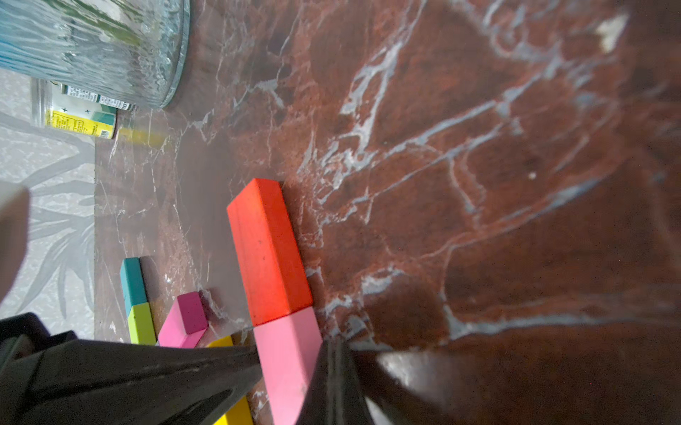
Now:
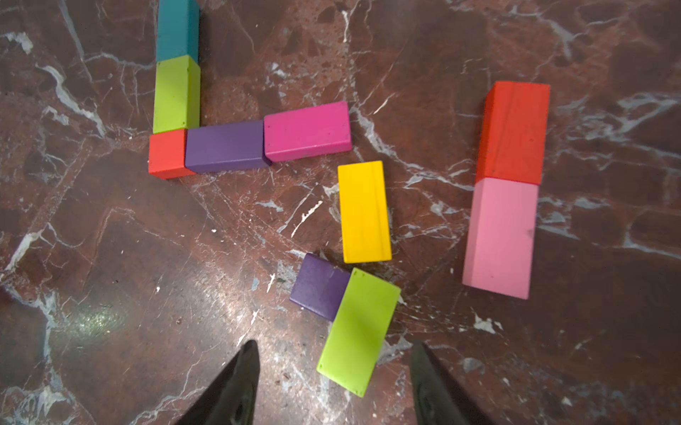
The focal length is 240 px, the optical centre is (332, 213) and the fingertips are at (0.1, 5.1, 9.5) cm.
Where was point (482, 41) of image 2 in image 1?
[231, 155]
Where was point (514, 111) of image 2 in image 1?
[244, 232]
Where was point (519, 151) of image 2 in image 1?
[262, 279]
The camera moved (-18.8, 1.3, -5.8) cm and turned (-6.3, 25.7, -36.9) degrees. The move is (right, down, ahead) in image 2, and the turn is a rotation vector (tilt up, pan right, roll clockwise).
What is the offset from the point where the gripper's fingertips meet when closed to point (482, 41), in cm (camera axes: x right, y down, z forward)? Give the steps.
Same point in image 1: (231, 155)
Lens distortion: small
With the camera's turn undone = (231, 155) rotated by (6.3, -25.7, 36.9) degrees = (159, -6)
Disparity in x = 159 - 482 = -323 px
Pixels from centre = 159 - 332 = -173 px
Depth = (focal length * move right - pixels from centre * move ahead) / disparity = (240 * (-18.8) - (-173) * (-5.8)) / (-323) = (-4512 - 1003.4) / (-323) = -5515.4 / (-323) = 17.1 cm
Right of the camera: about 10.8 cm
Down from the camera: about -11.5 cm
From the fingertips = (right, down, depth) - fingertips = (10.8, -11.5, 17.1) - (0.1, 5.1, 9.5) = (10.7, -16.6, 7.6) cm
Between the fingers? no
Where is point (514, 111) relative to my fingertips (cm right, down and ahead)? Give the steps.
Same point in image 1: (244, 232)
Lens distortion: small
With the camera's turn undone = (244, 232) rotated by (6.3, -25.7, 36.9) degrees = (111, 90)
Disparity in x = 111 - 514 = -403 px
Pixels from centre = 111 - 332 = -221 px
Depth = (focal length * move right - pixels from centre * move ahead) / disparity = (240 * (-18.8) - (-221) * (-5.8)) / (-403) = (-4512 - 1281.8) / (-403) = -5793.8 / (-403) = 14.4 cm
Right of the camera: about 11.0 cm
Down from the camera: about -5.7 cm
From the fingertips = (right, down, depth) - fingertips = (11.0, -5.7, 14.4) - (0.1, 5.1, 9.5) = (10.9, -10.8, 4.9) cm
Between the fingers? no
